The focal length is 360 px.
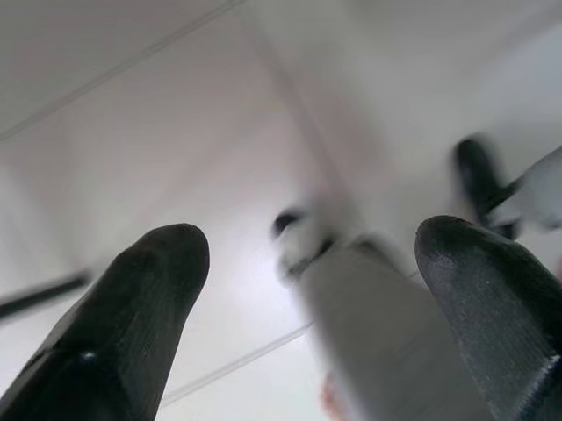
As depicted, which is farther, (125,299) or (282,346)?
(282,346)

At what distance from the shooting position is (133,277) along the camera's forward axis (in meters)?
0.066

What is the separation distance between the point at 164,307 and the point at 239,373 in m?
0.638

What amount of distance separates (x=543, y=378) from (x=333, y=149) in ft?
1.917

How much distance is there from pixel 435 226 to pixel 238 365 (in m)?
0.631

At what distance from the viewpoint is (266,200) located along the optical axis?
630 mm

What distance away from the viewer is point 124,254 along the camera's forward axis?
72mm

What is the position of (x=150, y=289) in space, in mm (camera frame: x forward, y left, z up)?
(68, 26, -15)

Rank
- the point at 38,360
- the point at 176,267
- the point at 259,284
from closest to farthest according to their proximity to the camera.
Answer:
the point at 38,360 < the point at 176,267 < the point at 259,284

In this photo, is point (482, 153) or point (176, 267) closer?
point (176, 267)

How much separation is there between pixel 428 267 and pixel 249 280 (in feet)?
1.820

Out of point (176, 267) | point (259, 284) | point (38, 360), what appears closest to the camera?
point (38, 360)

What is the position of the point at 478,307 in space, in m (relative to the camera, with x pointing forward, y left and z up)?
(0.073, -0.040, -0.020)

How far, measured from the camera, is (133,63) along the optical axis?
2.124ft

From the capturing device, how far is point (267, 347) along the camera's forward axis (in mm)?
636

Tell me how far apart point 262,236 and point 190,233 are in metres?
0.535

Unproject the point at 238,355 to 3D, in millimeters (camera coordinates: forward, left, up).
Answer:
(637, 82, -264)

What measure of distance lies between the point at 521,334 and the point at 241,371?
65.5cm

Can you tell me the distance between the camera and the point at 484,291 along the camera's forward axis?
0.232 ft

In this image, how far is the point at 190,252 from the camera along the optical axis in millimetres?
89

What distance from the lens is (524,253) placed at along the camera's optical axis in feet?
0.227

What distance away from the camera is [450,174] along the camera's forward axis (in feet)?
2.103
